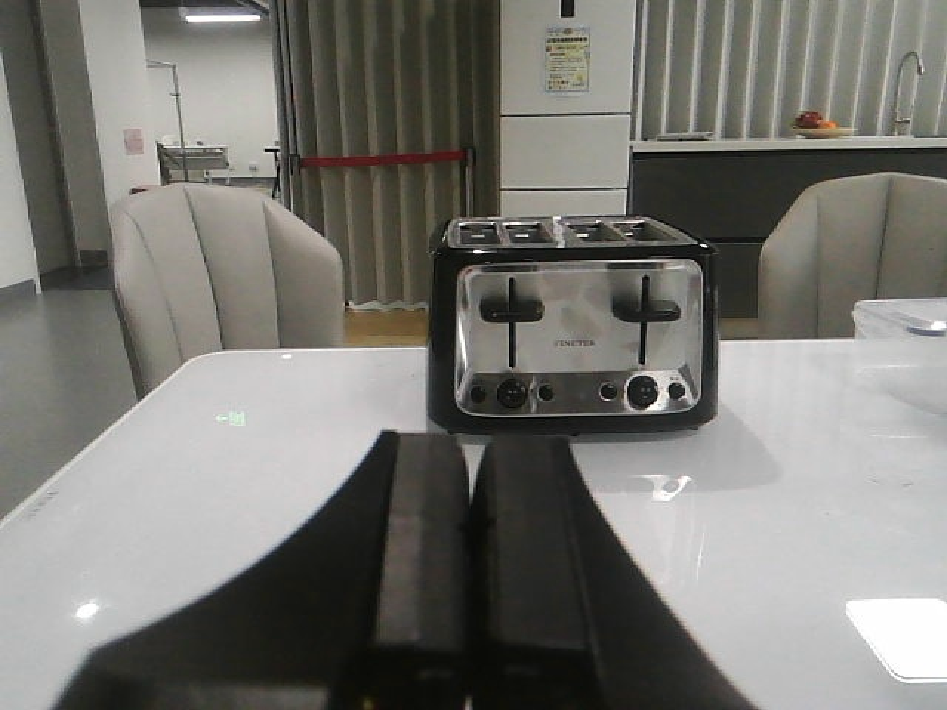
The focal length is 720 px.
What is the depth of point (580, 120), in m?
2.973
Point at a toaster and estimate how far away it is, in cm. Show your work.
Pixel: (573, 326)
Opposite edges: (429, 324), (715, 324)
Apparent span = 715 - 429 = 286 px
True span: about 24.7 cm
Distance = focal length * true span / apparent span = 720 * 24.7 / 286 = 62.2 cm
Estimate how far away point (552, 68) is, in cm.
292.4
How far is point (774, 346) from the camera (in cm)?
90.8
